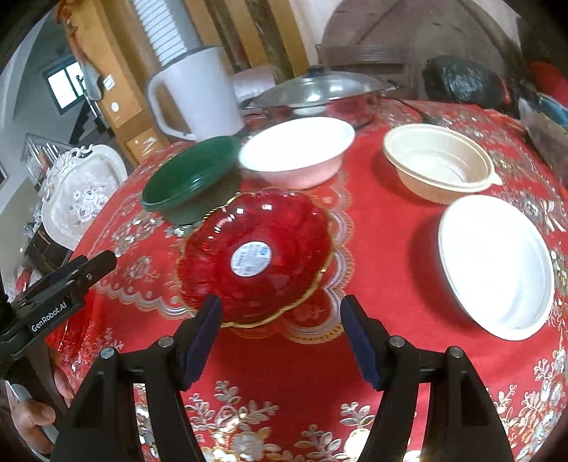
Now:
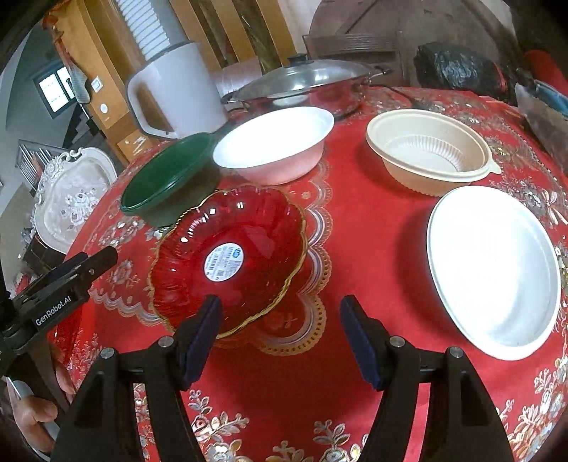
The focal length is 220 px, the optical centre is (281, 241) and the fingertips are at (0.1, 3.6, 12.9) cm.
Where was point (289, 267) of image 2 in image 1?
[317, 265]
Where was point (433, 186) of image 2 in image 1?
[442, 194]
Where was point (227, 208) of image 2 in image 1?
[254, 209]
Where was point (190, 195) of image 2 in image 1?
[210, 195]
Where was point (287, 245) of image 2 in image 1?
[314, 245]
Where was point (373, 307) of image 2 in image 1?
[392, 301]
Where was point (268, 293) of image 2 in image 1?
[296, 288]
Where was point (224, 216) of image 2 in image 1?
[251, 216]
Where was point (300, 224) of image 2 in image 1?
[326, 225]
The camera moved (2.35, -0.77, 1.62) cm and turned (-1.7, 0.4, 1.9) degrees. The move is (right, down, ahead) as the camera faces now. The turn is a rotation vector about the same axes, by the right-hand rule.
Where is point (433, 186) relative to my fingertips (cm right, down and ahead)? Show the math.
In image 1: (442, 194)
Lens distortion: too large to triangulate
Depth ~ 15.7 cm
Right of the camera ~ 13.6 cm
Down from the camera ~ -5.0 cm
Offset = (right, down, depth) - fingertips = (13.6, -5.0, 15.7) - (0.1, 3.6, 12.9) = (13.5, -8.6, 2.8) cm
Would the fingertips close on that exact spot? no
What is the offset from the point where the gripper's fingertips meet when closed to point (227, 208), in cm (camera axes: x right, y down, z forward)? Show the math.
In image 1: (254, 209)
Lens distortion: small
Without the rotation = (254, 209) rotated by (1.7, -0.4, -1.9) degrees = (251, 203)
Disparity in x = 251 - 227 = 24 px
Pixels from centre = 251 - 281 = -30 px
Depth = (focal length * move right - pixels from centre * move ahead) / disparity = (220 * 2.35 - (-30) * 1.62) / 24 = (517 - (-48.6)) / 24 = 565.6 / 24 = 23.6 cm
Right of the camera ~ -6.0 cm
Down from the camera ~ -3.6 cm
Offset = (right, down, depth) - fingertips = (-6.0, -3.6, 23.6) - (0.1, 3.6, 12.9) = (-6.1, -7.2, 10.7) cm
Would the fingertips close on that exact spot? no
